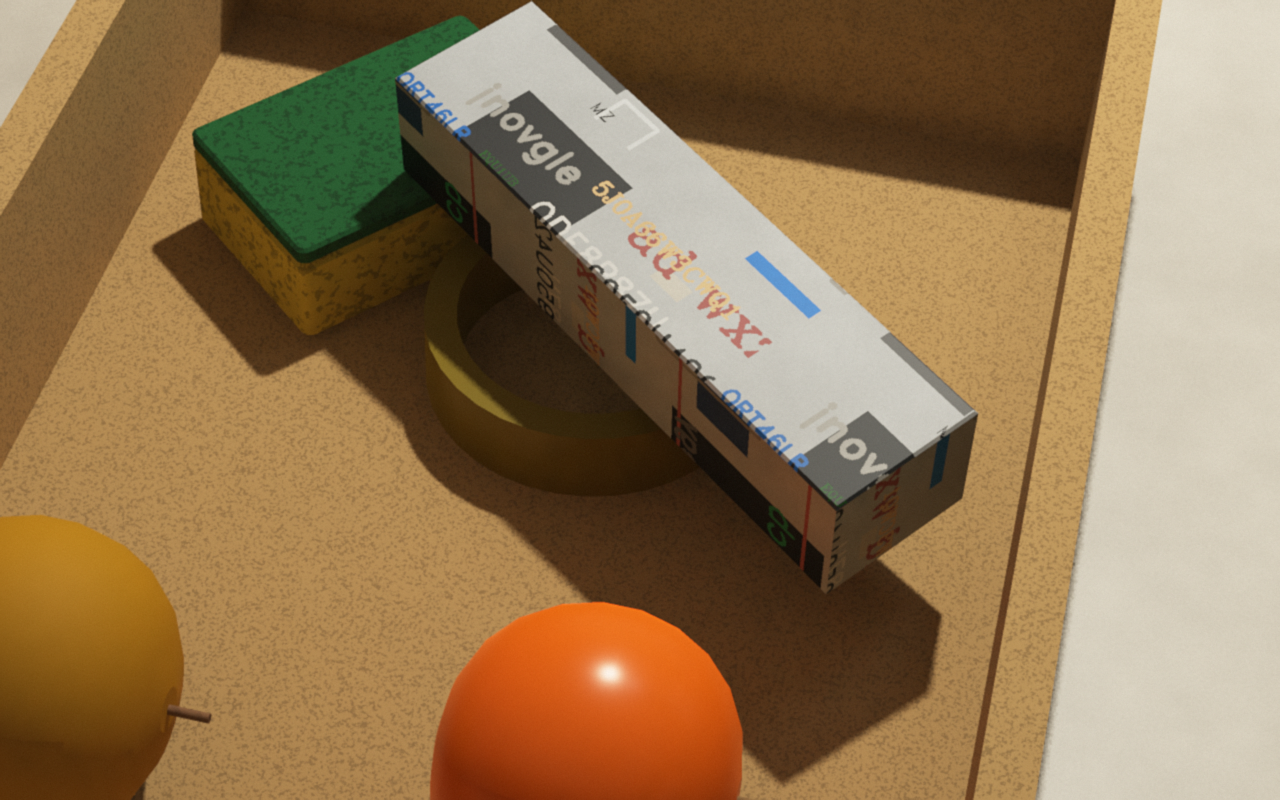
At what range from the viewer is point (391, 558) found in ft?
2.339

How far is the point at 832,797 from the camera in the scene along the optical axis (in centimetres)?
66.7

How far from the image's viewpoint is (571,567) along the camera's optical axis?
0.713 m

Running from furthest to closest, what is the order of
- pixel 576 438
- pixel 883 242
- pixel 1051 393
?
pixel 883 242, pixel 576 438, pixel 1051 393

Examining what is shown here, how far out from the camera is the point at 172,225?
0.795 meters

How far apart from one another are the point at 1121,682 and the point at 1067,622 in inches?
0.90

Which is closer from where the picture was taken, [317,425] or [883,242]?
[317,425]

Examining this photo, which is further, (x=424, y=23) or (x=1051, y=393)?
(x=424, y=23)

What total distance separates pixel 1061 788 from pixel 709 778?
0.394 feet

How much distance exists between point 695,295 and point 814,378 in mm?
40

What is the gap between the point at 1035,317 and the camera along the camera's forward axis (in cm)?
78.3

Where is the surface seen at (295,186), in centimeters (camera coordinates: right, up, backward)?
(-9.8, 6.1, -75.6)

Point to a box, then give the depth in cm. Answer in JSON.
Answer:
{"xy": [686, 295], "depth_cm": 68.6}

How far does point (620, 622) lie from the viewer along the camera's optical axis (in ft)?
1.999

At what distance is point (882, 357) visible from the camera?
674mm

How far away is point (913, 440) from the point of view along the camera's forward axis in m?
0.659

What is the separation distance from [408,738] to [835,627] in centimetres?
11.7

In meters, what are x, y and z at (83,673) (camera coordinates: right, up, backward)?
(-0.126, -0.062, -0.602)
